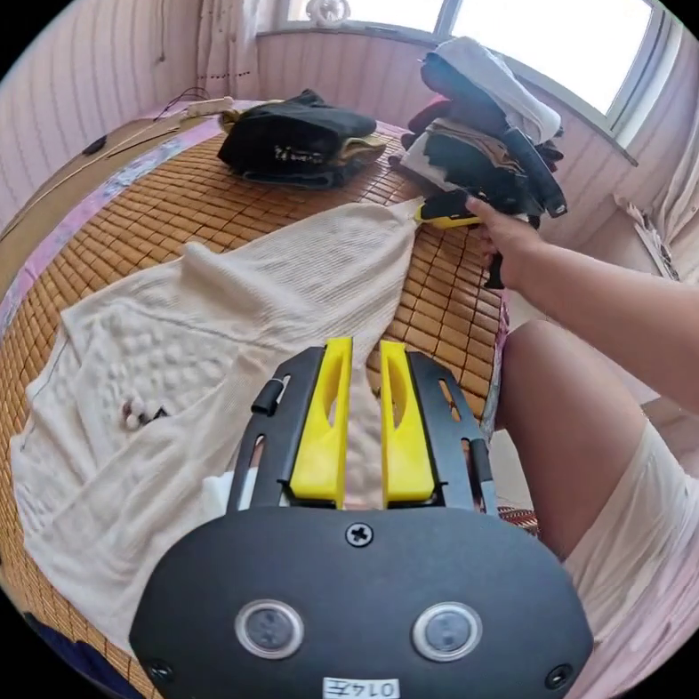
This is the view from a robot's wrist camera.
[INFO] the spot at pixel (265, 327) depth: 24.7 cm.
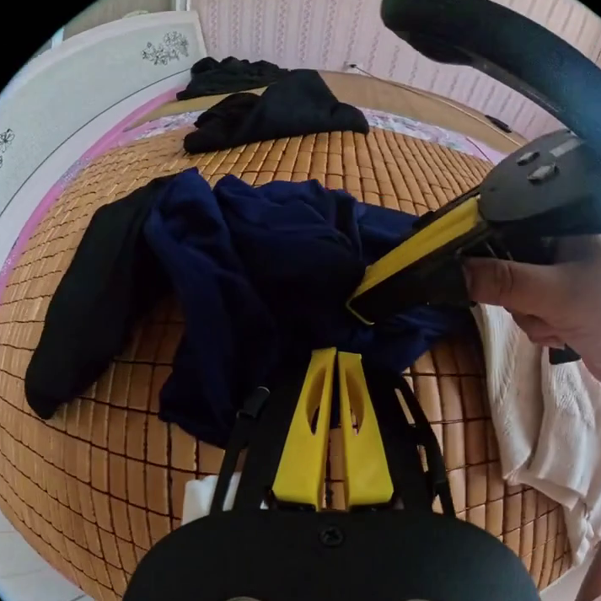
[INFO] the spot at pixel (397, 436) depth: 6.4 cm.
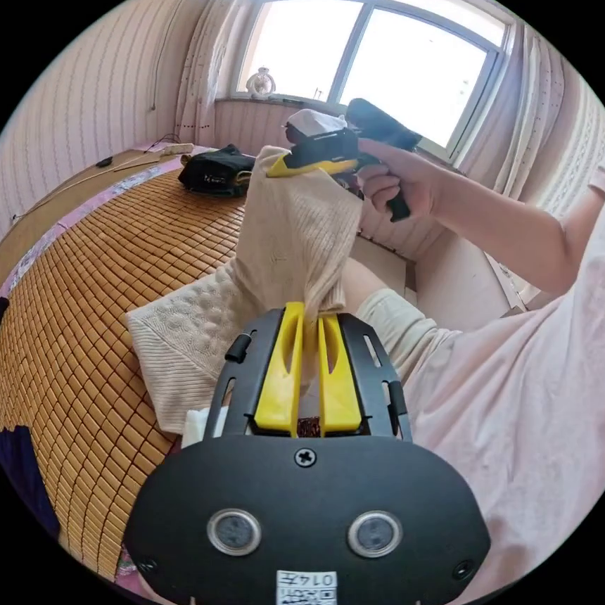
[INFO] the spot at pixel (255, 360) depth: 8.0 cm.
